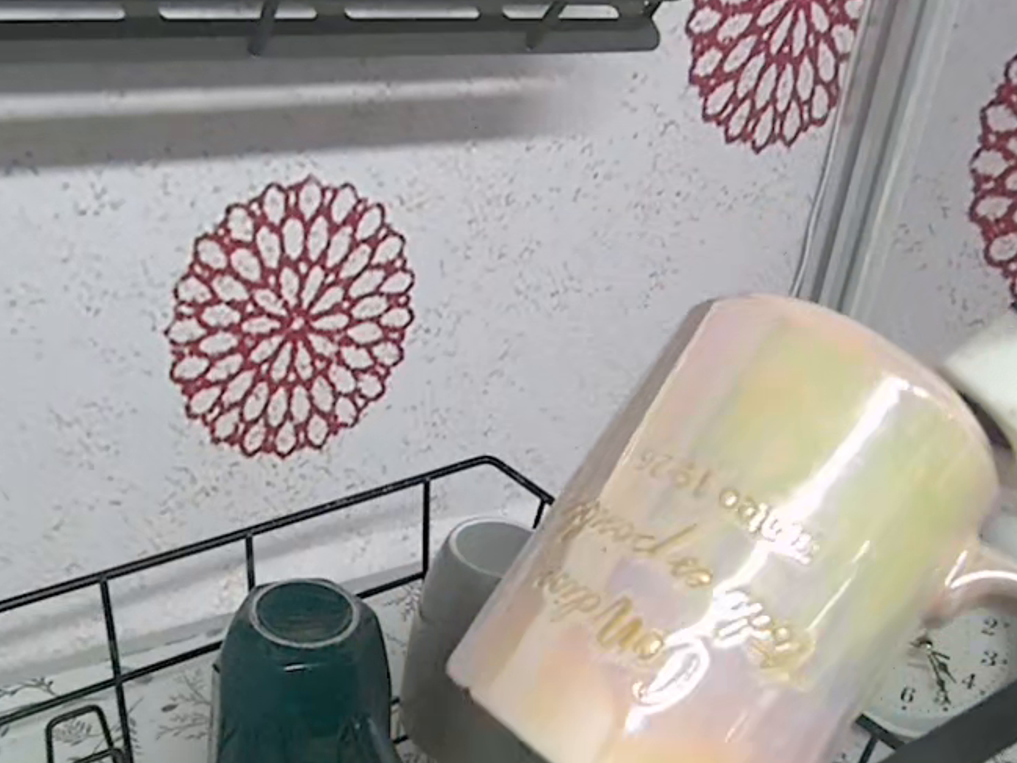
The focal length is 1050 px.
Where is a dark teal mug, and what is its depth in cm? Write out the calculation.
Location: (301, 735)
Endpoints: (215, 738), (392, 738)
Size in the image = 392 - 215 = 177 px
Actual size ≈ 7.6 cm
Depth = focal length · actual size / size in the image = 1050 · 7.6 / 177 = 45.1 cm
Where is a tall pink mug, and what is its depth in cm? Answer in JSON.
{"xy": [724, 607], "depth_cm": 19.7}
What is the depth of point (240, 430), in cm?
64.0
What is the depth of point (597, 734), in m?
0.20
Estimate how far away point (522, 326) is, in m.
0.72
